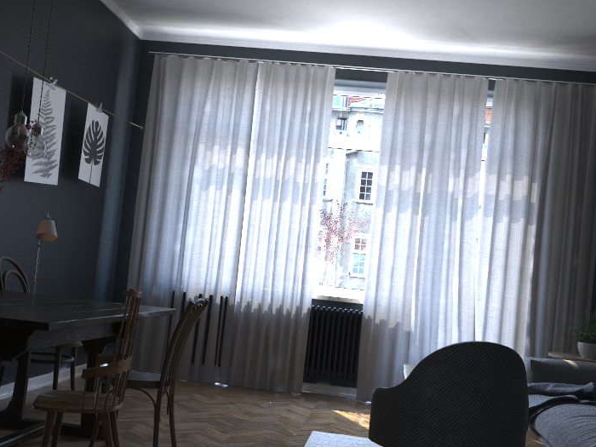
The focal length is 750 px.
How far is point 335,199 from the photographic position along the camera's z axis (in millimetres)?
6746

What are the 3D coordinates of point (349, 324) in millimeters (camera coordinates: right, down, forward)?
(430, 846, 6273)

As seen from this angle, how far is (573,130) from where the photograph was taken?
616cm

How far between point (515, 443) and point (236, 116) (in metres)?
4.27

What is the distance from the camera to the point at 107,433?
3057 millimetres

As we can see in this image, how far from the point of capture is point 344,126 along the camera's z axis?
22.3ft

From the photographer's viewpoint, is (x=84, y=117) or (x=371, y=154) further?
(x=371, y=154)

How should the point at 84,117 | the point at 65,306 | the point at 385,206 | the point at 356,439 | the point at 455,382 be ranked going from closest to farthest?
the point at 455,382
the point at 65,306
the point at 356,439
the point at 84,117
the point at 385,206

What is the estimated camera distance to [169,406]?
3.88 meters

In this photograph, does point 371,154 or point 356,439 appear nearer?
point 356,439

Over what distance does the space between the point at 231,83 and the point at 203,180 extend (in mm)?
871

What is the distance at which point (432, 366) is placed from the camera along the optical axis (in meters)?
2.78

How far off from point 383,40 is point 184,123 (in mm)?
1831

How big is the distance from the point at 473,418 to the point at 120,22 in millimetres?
4836

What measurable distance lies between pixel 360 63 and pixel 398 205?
132 cm

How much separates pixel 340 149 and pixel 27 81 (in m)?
2.82

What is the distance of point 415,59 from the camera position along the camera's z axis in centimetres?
654

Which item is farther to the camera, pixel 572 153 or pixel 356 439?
pixel 572 153

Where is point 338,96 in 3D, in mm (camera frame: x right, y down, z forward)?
(365, -1140, 6818)

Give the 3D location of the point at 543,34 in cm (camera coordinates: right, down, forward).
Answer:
(187, -144, 575)

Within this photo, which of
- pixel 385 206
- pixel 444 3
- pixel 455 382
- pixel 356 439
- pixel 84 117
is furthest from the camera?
pixel 385 206

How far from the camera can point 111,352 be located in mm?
6667

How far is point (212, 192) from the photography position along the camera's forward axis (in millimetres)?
6531
